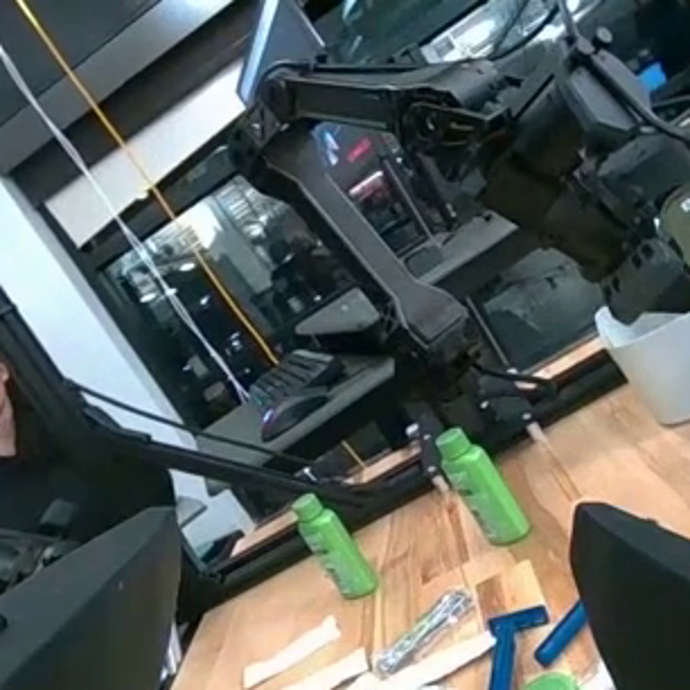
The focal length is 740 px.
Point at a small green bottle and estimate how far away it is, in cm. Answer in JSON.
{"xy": [467, 465], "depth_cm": 55.1}
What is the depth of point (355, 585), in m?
0.630
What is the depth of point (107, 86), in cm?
343.3
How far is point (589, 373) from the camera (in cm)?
74.7
